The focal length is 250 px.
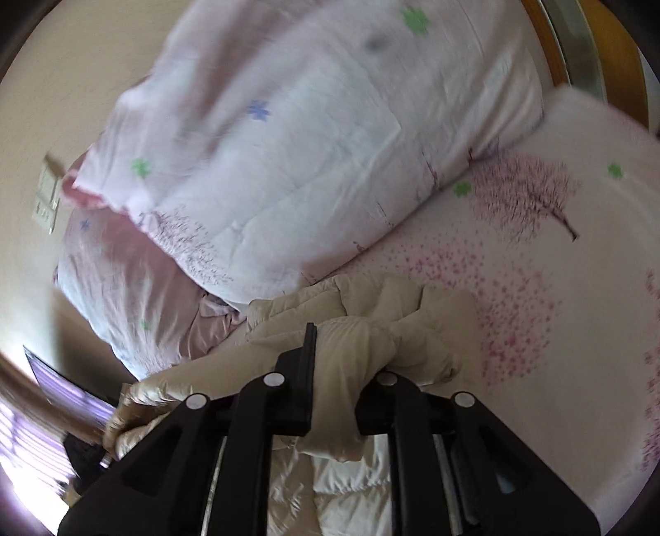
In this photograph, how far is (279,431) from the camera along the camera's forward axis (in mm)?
68

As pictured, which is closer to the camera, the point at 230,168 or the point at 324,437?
the point at 324,437

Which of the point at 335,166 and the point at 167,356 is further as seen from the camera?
the point at 167,356

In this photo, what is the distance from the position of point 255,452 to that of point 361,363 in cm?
4.7

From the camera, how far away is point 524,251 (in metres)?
0.153

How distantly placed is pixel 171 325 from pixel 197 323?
0.046m

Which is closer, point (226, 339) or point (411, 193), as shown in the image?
point (411, 193)

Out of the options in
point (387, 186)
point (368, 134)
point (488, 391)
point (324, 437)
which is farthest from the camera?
point (387, 186)

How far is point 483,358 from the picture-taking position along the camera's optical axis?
0.139 meters

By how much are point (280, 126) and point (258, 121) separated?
1.7 centimetres

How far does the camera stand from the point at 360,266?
10.16 inches

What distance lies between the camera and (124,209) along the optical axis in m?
0.215

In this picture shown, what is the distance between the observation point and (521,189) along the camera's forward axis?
17.7 centimetres

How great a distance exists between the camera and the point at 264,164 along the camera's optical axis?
7.15 inches

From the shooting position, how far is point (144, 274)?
1.031 feet

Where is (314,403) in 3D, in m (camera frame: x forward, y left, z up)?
(0.074, 0.004, -0.043)

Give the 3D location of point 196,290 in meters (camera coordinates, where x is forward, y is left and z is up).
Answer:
(0.357, 0.202, -0.030)

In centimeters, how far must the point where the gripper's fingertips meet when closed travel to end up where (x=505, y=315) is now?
12.3

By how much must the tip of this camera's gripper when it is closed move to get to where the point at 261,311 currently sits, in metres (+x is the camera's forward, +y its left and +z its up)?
(0.120, 0.067, -0.005)

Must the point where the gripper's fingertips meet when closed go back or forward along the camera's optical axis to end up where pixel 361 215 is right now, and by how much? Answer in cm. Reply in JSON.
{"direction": "forward", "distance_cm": 9.0}

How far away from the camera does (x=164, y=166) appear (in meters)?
0.168

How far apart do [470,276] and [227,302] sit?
30.1cm

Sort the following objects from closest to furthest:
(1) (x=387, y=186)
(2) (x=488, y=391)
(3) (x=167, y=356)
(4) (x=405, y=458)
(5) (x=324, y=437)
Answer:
1. (4) (x=405, y=458)
2. (5) (x=324, y=437)
3. (2) (x=488, y=391)
4. (1) (x=387, y=186)
5. (3) (x=167, y=356)

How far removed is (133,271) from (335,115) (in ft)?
1.173

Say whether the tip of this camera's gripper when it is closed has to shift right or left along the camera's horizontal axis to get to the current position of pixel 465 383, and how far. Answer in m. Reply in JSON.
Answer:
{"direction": "right", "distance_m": 0.070}

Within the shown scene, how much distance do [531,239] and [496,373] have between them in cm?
10.9

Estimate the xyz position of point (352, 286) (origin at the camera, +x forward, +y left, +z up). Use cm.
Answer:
(21.3, -2.2, -1.4)
